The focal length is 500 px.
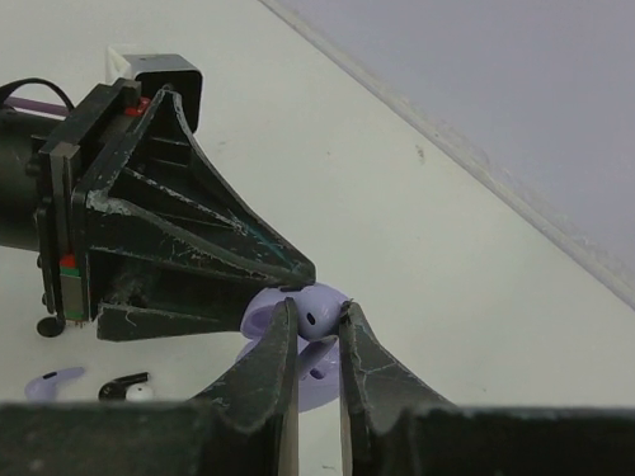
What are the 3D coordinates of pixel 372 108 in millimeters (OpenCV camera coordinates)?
(68, -159, 615)

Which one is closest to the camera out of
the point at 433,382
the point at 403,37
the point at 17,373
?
the point at 17,373

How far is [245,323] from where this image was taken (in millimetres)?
173

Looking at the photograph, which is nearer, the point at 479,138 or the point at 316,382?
the point at 316,382

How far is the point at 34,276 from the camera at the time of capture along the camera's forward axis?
0.335 m

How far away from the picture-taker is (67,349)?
0.312 metres

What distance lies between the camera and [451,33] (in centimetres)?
54.9

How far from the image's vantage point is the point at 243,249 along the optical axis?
18.4 cm

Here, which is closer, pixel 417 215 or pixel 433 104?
pixel 417 215

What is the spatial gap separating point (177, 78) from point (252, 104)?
27.7 cm

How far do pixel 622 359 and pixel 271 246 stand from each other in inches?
17.87

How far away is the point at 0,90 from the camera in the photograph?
20.1 cm

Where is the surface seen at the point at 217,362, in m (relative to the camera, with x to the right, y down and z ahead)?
(-0.068, 0.086, 0.340)

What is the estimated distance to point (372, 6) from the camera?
594mm

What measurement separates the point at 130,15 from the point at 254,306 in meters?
0.511

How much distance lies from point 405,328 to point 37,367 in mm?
270

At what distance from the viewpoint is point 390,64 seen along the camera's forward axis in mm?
612

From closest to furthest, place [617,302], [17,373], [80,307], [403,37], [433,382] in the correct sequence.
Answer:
[80,307] → [17,373] → [433,382] → [617,302] → [403,37]

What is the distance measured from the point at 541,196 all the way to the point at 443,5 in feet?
0.781

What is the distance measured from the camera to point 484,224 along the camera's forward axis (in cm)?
54.5

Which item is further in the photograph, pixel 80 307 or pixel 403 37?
pixel 403 37

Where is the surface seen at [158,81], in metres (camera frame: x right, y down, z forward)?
(-0.082, -0.080, 0.259)

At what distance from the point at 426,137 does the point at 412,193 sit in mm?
114
